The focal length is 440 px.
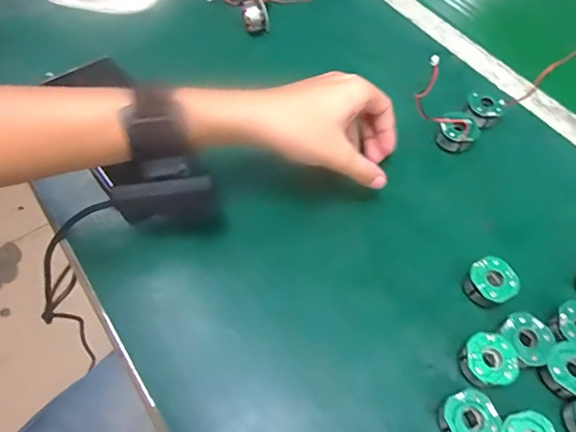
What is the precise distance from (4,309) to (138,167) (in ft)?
3.435

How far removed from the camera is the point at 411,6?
502 mm

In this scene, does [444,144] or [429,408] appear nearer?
[429,408]

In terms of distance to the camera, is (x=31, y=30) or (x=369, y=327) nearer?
(x=369, y=327)

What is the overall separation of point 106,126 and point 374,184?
186 mm

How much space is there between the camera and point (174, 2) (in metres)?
0.498

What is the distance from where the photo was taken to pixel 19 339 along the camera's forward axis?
1078 mm

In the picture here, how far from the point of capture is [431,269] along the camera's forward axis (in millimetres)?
319

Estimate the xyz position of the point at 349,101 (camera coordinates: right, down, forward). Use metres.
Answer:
(0.041, -0.076, 0.295)

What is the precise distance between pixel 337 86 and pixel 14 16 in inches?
16.20

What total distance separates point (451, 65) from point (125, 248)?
348 millimetres

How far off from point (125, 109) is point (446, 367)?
0.841ft

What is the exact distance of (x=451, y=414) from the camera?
0.846 ft

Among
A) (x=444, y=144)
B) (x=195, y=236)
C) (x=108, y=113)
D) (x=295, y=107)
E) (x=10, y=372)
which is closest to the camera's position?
(x=108, y=113)

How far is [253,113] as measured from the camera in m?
0.275

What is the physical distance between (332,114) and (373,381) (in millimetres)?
181

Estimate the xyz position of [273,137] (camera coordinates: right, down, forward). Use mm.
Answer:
(-9, -50, 281)

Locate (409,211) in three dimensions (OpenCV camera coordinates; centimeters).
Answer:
(9.3, -0.4, 34.2)

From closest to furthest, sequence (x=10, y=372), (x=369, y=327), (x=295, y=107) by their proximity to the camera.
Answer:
(x=295, y=107)
(x=369, y=327)
(x=10, y=372)

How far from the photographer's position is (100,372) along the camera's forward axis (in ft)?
1.560

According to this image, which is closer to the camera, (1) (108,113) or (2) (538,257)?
(1) (108,113)

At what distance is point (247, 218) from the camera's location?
34.0cm

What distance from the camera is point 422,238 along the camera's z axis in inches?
12.91
